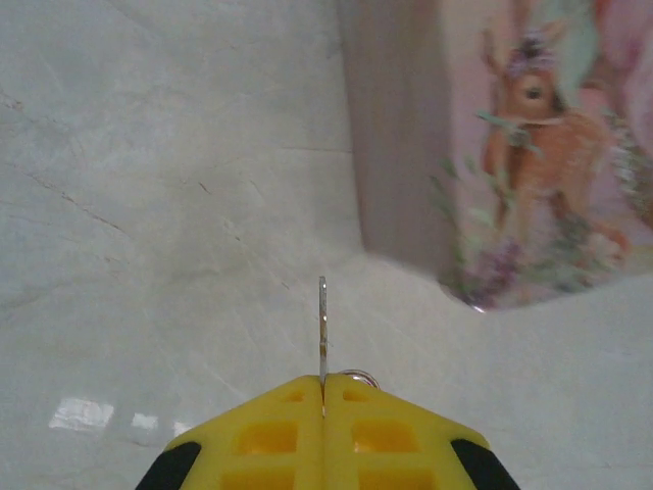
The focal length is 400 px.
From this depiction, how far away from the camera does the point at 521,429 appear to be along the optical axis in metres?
0.248

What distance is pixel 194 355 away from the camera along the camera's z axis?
0.188 meters

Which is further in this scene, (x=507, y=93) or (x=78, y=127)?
(x=78, y=127)

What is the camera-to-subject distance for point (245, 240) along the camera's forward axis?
0.188 m

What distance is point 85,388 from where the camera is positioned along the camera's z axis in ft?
0.580

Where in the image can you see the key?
(322,328)

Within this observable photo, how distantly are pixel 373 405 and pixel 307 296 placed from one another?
0.125 metres

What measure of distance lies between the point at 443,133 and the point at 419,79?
21 mm

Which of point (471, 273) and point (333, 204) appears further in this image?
point (333, 204)

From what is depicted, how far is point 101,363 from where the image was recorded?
17.7 cm

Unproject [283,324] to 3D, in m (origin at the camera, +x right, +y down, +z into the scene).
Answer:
(-0.018, 0.038, 0.198)

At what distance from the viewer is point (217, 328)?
189mm

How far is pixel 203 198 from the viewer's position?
0.591 ft

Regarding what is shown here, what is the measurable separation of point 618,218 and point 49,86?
0.219 meters

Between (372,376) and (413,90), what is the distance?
147mm

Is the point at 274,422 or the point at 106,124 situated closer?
the point at 274,422

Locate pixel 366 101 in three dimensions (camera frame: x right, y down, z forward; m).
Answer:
(0.020, -0.063, 0.173)

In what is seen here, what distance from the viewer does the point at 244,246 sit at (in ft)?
0.616
